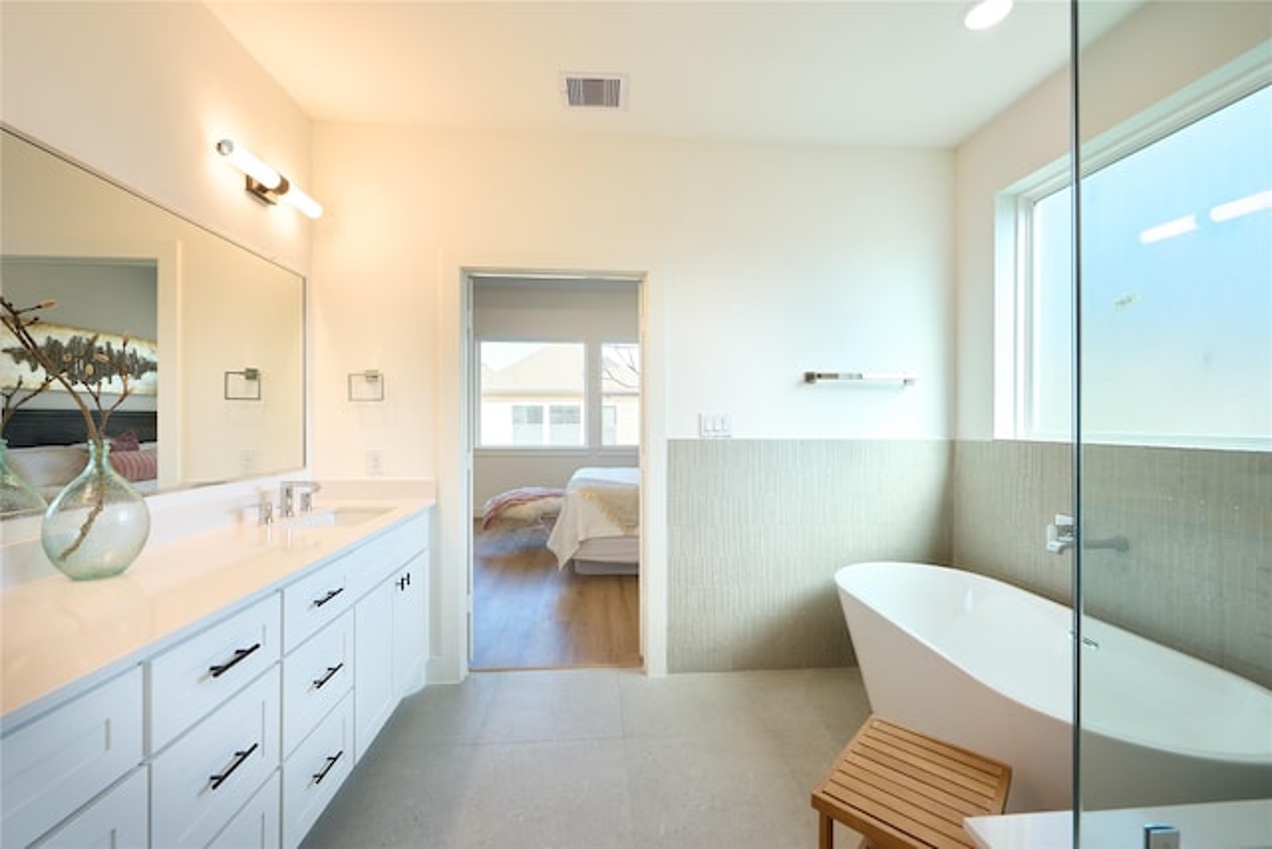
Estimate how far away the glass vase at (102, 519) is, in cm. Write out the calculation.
Endpoints: (92, 439), (92, 580)
True span ≈ 33.8 cm
Span in pixels = 580 - 439 = 141 px
Focal length ≈ 460 px
Depth = focal length · true span / span in pixels = 460 · 33.8 / 141 = 110.3 cm
